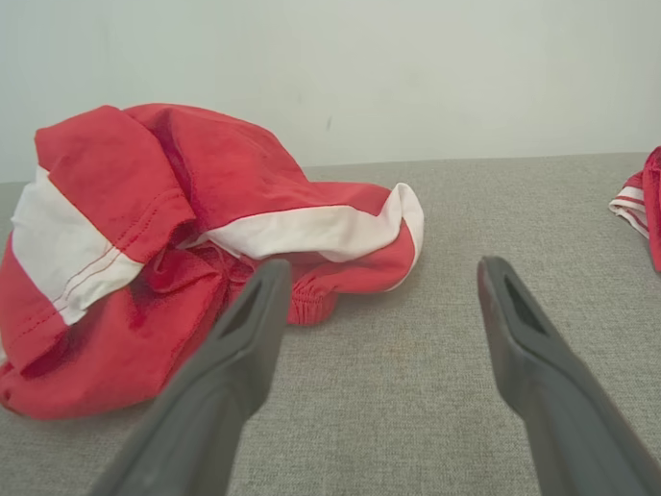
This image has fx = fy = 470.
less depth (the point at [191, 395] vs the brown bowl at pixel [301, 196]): not in the image
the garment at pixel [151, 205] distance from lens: 23.2 centimeters
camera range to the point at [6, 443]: 23.1 centimeters
